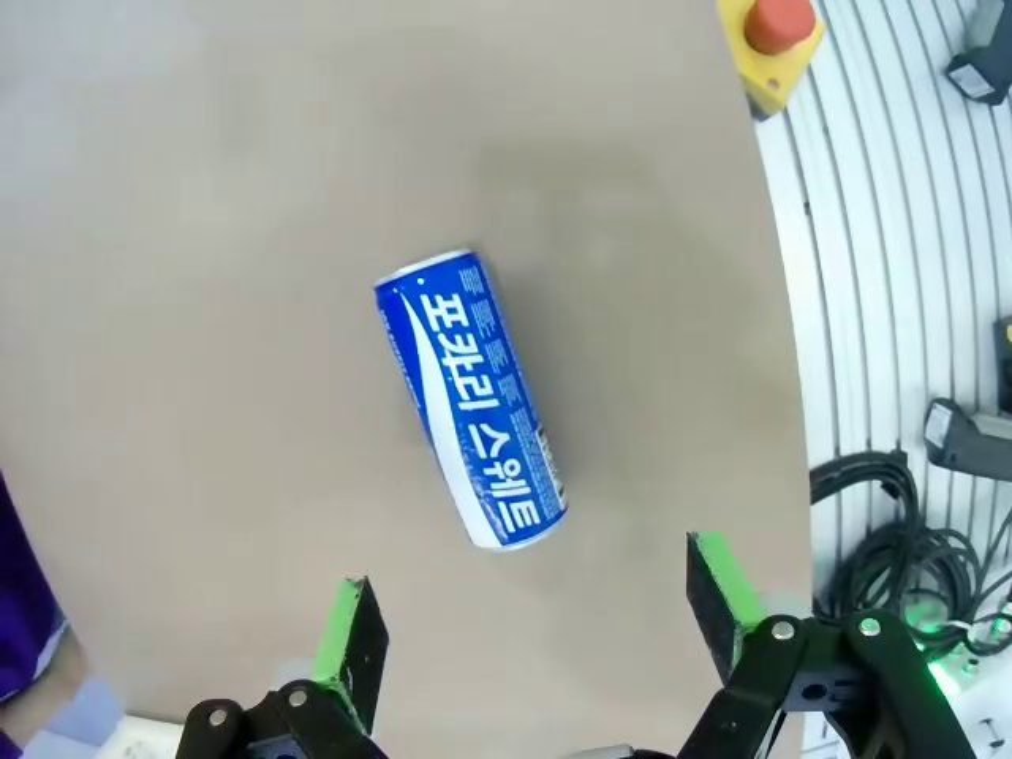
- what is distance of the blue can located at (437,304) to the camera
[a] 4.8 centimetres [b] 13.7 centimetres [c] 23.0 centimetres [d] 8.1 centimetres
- [c] 23.0 centimetres
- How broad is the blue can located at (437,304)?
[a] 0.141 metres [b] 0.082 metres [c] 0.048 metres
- [c] 0.048 metres
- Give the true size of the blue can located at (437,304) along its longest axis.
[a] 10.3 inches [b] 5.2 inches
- [b] 5.2 inches
